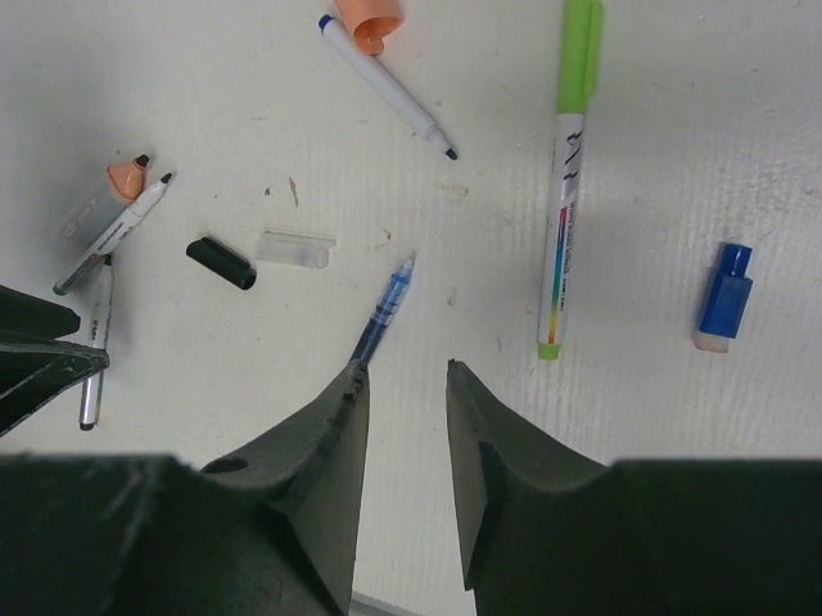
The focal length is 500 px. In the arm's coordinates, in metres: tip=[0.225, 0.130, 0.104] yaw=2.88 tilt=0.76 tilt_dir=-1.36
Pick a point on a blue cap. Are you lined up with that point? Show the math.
Blue cap: at (728, 289)
Where the gripper would land if it went straight down: (485, 312)
Error right in the picture ≈ 0.093 m
Error up in the picture ≈ 0.019 m
Picture right, in the arm's axes = (cos(yaw), sin(yaw)) = (cos(2.88), sin(2.88)) = (-0.966, 0.259)
Picture up, in the arm's axes = (-sin(yaw), cos(yaw)) = (-0.259, -0.966)
Move = error right × picture right + error up × picture up = 0.093 × (-0.966, 0.259) + 0.019 × (-0.259, -0.966) = (-0.095, 0.006) m
New position = tip + move = (0.225, 0.130) + (-0.095, 0.006) = (0.130, 0.136) m
Distance to move = √((-0.095)² + 0.006²) = 0.095 m
Lined up (within 0.02 m)? 0.095 ≥ 0.02, so no
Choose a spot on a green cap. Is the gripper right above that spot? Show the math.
Green cap: at (583, 77)
Where the gripper would land if it went straight down: (485, 312)
Error right in the picture ≈ 0.037 m
Error up in the picture ≈ 0.095 m
Picture right, in the arm's axes = (cos(yaw), sin(yaw)) = (cos(2.88), sin(2.88)) = (-0.966, 0.259)
Picture up, in the arm's axes = (-sin(yaw), cos(yaw)) = (-0.259, -0.966)
Move = error right × picture right + error up × picture up = 0.037 × (-0.966, 0.259) + 0.095 × (-0.259, -0.966) = (-0.060, -0.082) m
New position = tip + move = (0.225, 0.130) + (-0.060, -0.082) = (0.165, 0.048) m
Distance to move = √((-0.060)² + (-0.082)²) = 0.102 m
Lined up (within 0.02 m)? 0.102 ≥ 0.02, so no
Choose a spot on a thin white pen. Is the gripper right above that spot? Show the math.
Thin white pen: at (149, 198)
Where the gripper would land if it went straight down: (485, 312)
Error right in the picture ≈ -0.195 m
Error up in the picture ≈ 0.050 m
Picture right, in the arm's axes = (cos(yaw), sin(yaw)) = (cos(2.88), sin(2.88)) = (-0.966, 0.259)
Picture up, in the arm's axes = (-sin(yaw), cos(yaw)) = (-0.259, -0.966)
Move = error right × picture right + error up × picture up = -0.195 × (-0.966, 0.259) + 0.050 × (-0.259, -0.966) = (0.175, -0.099) m
New position = tip + move = (0.225, 0.130) + (0.175, -0.099) = (0.400, 0.031) m
Distance to move = √(0.175² + (-0.099)²) = 0.201 m
Lined up (within 0.02 m)? 0.201 ≥ 0.02, so no
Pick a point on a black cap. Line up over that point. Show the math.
Black cap: at (207, 250)
Where the gripper would land if it went straight down: (485, 312)
Error right in the picture ≈ -0.155 m
Error up in the picture ≈ 0.022 m
Picture right, in the arm's axes = (cos(yaw), sin(yaw)) = (cos(2.88), sin(2.88)) = (-0.966, 0.259)
Picture up, in the arm's axes = (-sin(yaw), cos(yaw)) = (-0.259, -0.966)
Move = error right × picture right + error up × picture up = -0.155 × (-0.966, 0.259) + 0.022 × (-0.259, -0.966) = (0.144, -0.061) m
New position = tip + move = (0.225, 0.130) + (0.144, -0.061) = (0.369, 0.069) m
Distance to move = √(0.144² + (-0.061)²) = 0.156 m
Already lined up (within 0.02 m)? 0.156 ≥ 0.02, so no
